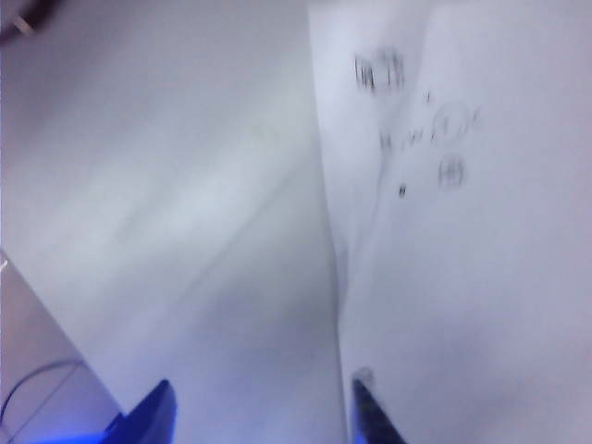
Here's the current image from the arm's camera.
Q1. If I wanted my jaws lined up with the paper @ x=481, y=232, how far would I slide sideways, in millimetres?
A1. About 85 mm to the right.

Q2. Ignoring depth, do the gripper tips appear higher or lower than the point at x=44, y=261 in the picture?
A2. The gripper tips are lower in the picture.

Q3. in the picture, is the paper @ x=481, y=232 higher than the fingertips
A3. Yes.

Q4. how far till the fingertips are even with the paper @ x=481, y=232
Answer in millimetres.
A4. Around 92 mm forward.

